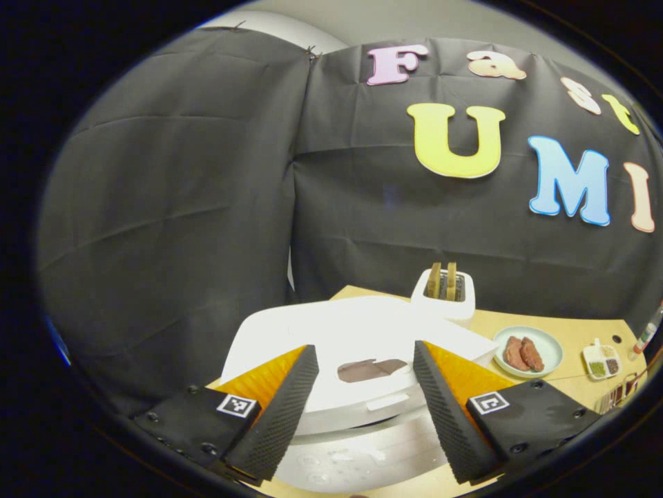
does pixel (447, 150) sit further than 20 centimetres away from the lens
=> yes
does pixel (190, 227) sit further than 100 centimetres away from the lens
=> no
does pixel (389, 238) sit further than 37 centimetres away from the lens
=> yes
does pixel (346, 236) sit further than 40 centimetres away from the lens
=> yes
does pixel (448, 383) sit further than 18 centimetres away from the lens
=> no
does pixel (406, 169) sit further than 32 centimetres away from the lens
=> yes
